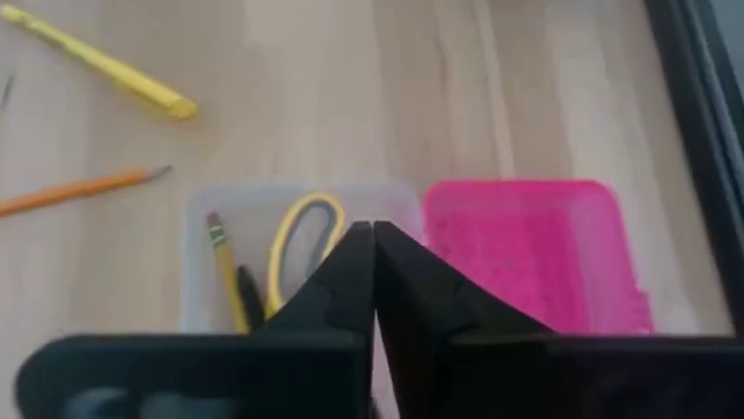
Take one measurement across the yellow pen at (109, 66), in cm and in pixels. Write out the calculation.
Actual span ≈ 13.5 cm
Edges: (2, 5), (193, 114)
Span in pixels = √((193 − 2)² + (114 − 5)²) = 220 px
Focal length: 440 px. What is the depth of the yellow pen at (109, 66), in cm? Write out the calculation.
Distance = focal length × actual span ÷ span in pixels = 440 × 13.5 ÷ 220 = 27.0 cm
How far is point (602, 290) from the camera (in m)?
0.285
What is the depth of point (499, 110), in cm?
31.6
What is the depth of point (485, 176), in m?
0.300
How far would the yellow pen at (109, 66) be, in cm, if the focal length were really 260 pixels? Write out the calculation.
Distance = focal length × actual span ÷ span in pixels = 260 × 13.5 ÷ 220 = 16.0 cm
